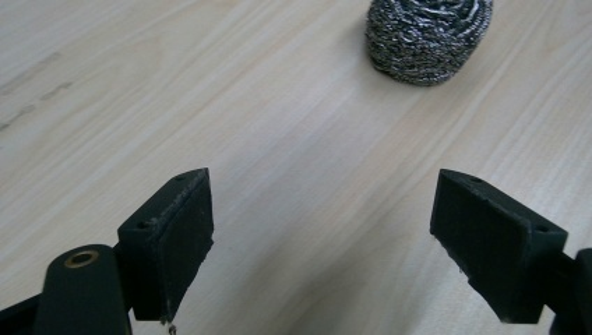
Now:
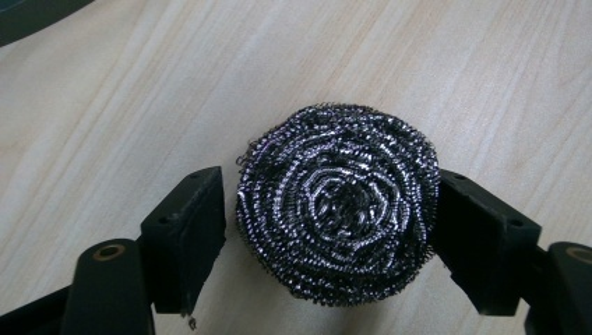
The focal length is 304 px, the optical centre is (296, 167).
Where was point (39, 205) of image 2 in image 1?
[235, 31]
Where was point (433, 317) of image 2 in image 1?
[487, 126]
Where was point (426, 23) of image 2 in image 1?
out of view
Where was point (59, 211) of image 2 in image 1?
[245, 34]
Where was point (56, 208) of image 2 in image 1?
[244, 33]
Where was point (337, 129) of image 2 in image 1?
out of view
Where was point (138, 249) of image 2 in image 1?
on the gripper
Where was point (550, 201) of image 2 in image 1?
[578, 72]
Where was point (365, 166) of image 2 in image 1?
out of view
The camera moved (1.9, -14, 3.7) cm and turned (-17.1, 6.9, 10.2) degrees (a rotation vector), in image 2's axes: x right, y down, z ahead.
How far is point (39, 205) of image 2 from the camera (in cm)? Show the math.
Match in image 1: (235, 31)
Lens distortion: small
With the camera's turn undone = (235, 31) rotated by (17.1, -6.9, -10.2) degrees = (139, -87)
Disparity in y = -87 - 205 = -292 px
Pixels from centre = -87 - 167 = -254 px
Depth = (focal length × move down - pixels from centre × move ahead) / disparity = (304 × (-14) - (-254) × 3.7) / (-292) = (-4256 - (-939.8)) / (-292) = -3316.2 / (-292) = 11.4 cm
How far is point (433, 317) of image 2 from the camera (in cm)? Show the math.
Match in image 1: (487, 126)
Lens distortion: small
With the camera's turn undone = (487, 126) rotated by (17.1, -6.9, -10.2) degrees = (437, 1)
Disparity in y = 1 - 317 = -316 px
Pixels from centre = 1 - 167 = -166 px
Depth = (focal length × move down - pixels from centre × move ahead) / disparity = (304 × (-14) - (-166) × 3.7) / (-316) = (-4256 - (-614.2)) / (-316) = -3641.8 / (-316) = 11.5 cm
